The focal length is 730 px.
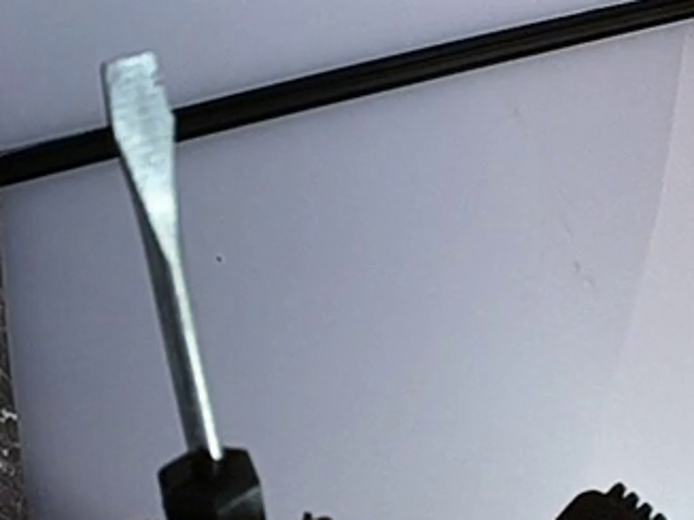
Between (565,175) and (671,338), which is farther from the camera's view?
(565,175)

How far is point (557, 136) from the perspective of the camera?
2.810ft

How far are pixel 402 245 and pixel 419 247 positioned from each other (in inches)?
0.75

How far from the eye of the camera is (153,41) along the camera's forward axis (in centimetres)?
70.4

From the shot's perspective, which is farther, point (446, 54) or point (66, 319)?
point (446, 54)

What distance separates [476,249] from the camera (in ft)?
2.66

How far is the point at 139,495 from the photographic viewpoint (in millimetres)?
714

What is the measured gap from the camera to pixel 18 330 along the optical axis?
770 millimetres

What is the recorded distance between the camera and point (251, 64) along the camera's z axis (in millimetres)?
798

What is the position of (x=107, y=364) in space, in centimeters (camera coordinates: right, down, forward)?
(-25.8, 11.8, 76.1)

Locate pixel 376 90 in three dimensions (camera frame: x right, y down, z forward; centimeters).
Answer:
(3.8, -20.4, 87.0)

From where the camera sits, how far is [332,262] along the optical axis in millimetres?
807

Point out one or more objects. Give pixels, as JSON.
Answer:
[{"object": "yellow-handled screwdriver", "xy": [164, 276]}]

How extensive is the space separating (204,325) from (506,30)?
512mm

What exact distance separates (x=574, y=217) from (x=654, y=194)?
113 millimetres

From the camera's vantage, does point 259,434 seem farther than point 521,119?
No

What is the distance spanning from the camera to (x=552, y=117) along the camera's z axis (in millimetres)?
865

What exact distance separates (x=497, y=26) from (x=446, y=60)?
0.08 meters
